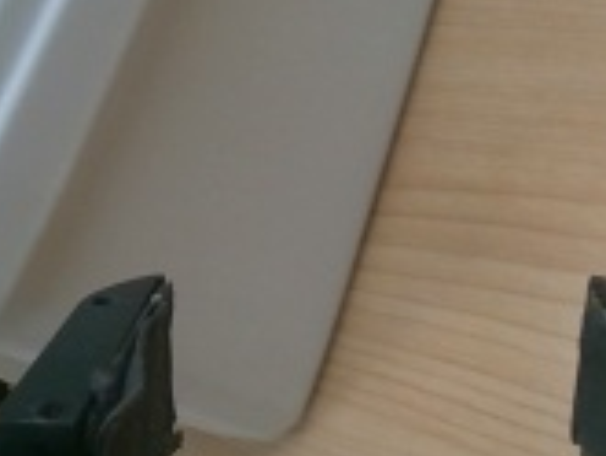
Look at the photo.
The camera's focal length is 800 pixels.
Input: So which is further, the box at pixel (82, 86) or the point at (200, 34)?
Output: The point at (200, 34) is deeper.
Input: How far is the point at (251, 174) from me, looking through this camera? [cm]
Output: Its depth is about 22.3 cm.
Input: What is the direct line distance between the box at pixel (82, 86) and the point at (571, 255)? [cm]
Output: Roughly 13.5 cm in a straight line.
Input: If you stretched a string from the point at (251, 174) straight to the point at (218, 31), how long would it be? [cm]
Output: That's roughly 3.9 cm.
